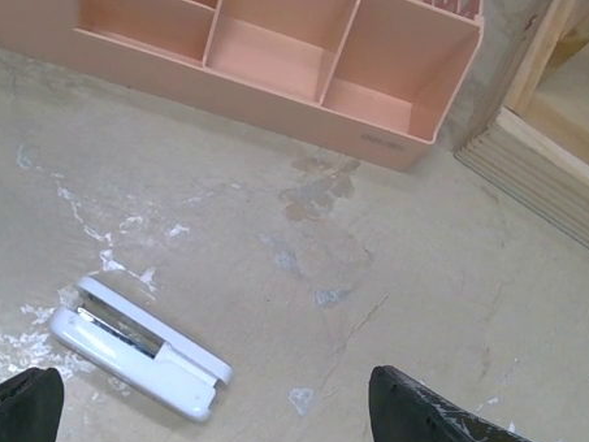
check: width of the white stapler < 6 cm?
A) No B) Yes
-> B) Yes
What would the white stapler measure tip to tip?
A) 10 cm B) 3 cm C) 5 cm D) 18 cm
-> A) 10 cm
